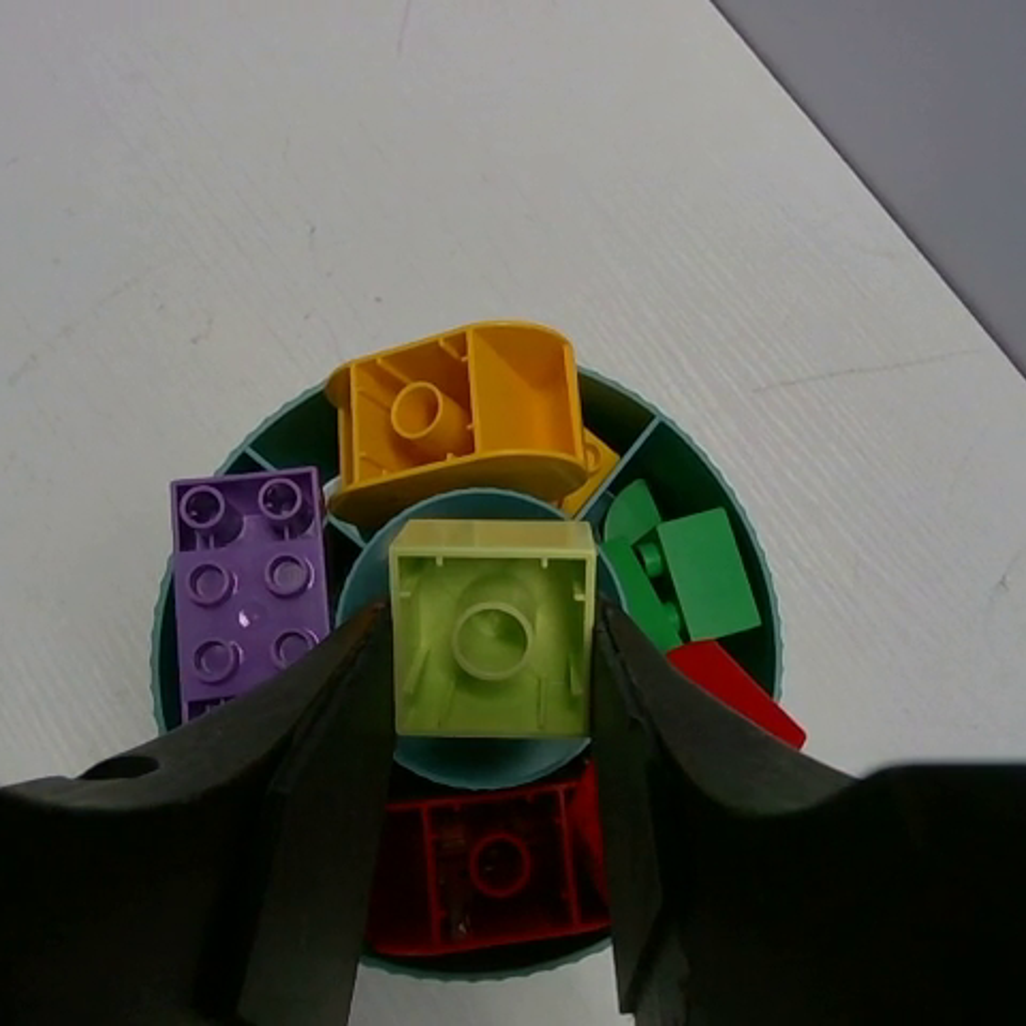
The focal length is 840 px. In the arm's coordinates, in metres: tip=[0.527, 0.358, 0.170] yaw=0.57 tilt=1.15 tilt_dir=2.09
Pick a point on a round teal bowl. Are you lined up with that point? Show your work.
Round teal bowl: pixel (467, 967)
Where the gripper would land if it went straight down: (495, 618)
Gap right in the image ≈ 0.000 m
Gap up in the image ≈ -0.069 m
Image right, in the arm's axes = (cos(yaw), sin(yaw)) = (cos(0.57), sin(0.57)) = (0.842, 0.540)
Image up, in the arm's axes = (-sin(yaw), cos(yaw)) = (-0.540, 0.842)
Move = gap right × image right + gap up × image up = 0.000 × (0.842, 0.540) + (-0.069) × (-0.540, 0.842) = (0.037, -0.058) m
Target = tip + move = (0.527, 0.358) + (0.037, -0.058) = (0.564, 0.300) m
Length of the move = √(0.037² + (-0.058)²) = 0.069 m
Lined up (within 0.02 m)? 0.069 ≥ 0.02, so no
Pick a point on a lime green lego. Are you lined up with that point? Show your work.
Lime green lego: pixel (490, 625)
Where the gripper would land if it went straight down: (495, 618)
Gap right in the image ≈ -0.002 m
Gap up in the image ≈ -0.003 m
Image right, in the arm's axes = (cos(yaw), sin(yaw)) = (cos(0.57), sin(0.57)) = (0.842, 0.540)
Image up, in the arm's axes = (-sin(yaw), cos(yaw)) = (-0.540, 0.842)
Move = gap right × image right + gap up × image up = -0.002 × (0.842, 0.540) + (-0.003) × (-0.540, 0.842) = (0.000, -0.004) m
Target = tip + move = (0.527, 0.358) + (0.000, -0.004) = (0.527, 0.354) m
Length of the move = √(0.000² + (-0.004)²) = 0.004 m
Lined up (within 0.02 m)? 0.004 < 0.02, so yes
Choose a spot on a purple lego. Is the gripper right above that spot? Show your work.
Purple lego: pixel (246, 578)
Where the gripper would land if it went straight down: (495, 618)
Gap right in the image ≈ -0.050 m
Gap up in the image ≈ 0.012 m
Image right, in the arm's axes = (cos(yaw), sin(yaw)) = (cos(0.57), sin(0.57)) = (0.842, 0.540)
Image up, in the arm's axes = (-sin(yaw), cos(yaw)) = (-0.540, 0.842)
Move = gap right × image right + gap up × image up = -0.050 × (0.842, 0.540) + 0.012 × (-0.540, 0.842) = (-0.049, -0.017) m
Target = tip + move = (0.527, 0.358) + (-0.049, -0.017) = (0.478, 0.341) m
Length of the move = √((-0.049)² + (-0.017)²) = 0.052 m
Lined up (within 0.02 m)? 0.052 ≥ 0.02, so no
